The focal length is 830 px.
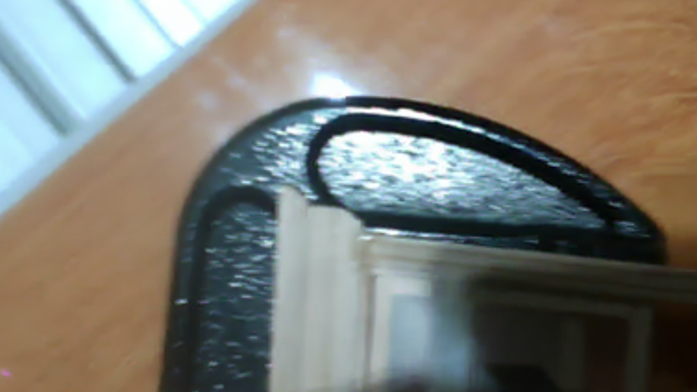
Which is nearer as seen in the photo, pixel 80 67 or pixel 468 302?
pixel 468 302

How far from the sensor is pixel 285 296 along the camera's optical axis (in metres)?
0.222

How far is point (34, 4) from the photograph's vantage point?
0.262 metres

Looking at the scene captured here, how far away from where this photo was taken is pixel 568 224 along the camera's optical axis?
0.234 meters

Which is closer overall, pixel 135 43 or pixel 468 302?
pixel 468 302

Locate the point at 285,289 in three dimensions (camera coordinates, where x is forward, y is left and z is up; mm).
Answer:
(222, 17, -25)

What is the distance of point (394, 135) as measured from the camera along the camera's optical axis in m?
0.239

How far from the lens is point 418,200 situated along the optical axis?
0.784ft

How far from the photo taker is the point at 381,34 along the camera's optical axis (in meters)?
0.256

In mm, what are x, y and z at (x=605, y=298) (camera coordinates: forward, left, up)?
(223, -69, -28)

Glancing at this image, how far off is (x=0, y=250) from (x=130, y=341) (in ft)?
0.159

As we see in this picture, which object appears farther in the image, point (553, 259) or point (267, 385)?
point (267, 385)

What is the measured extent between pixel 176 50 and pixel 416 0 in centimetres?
7.5

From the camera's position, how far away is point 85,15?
0.856ft

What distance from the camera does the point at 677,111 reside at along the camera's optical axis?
25.2 centimetres

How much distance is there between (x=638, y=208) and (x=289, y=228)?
3.84 inches
